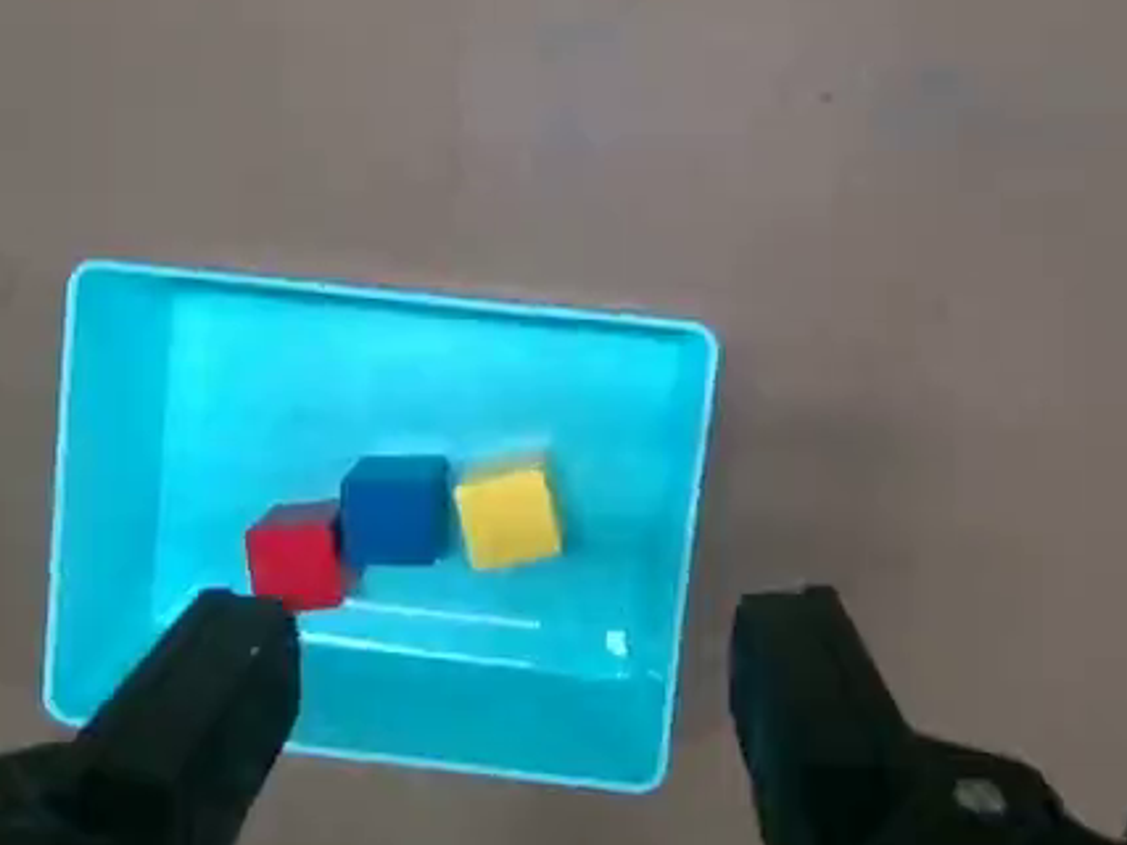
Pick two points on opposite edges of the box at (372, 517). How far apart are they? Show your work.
Actual span ≈ 25.0 cm
Opposite edges: (347, 760), (397, 292)
Span in pixels = √((397 − 347)² + (760 − 292)²) = 471 px
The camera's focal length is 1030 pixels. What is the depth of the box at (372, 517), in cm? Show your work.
Distance = focal length × actual span / span in pixels = 1030 × 25.0 / 471 = 54.7 cm
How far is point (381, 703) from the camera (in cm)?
56.4
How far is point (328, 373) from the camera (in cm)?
59.6
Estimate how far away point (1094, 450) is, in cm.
58.9
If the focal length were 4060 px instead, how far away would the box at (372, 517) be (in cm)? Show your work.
Distance = focal length × actual span / span in pixels = 4060 × 25.0 / 471 = 215.5 cm
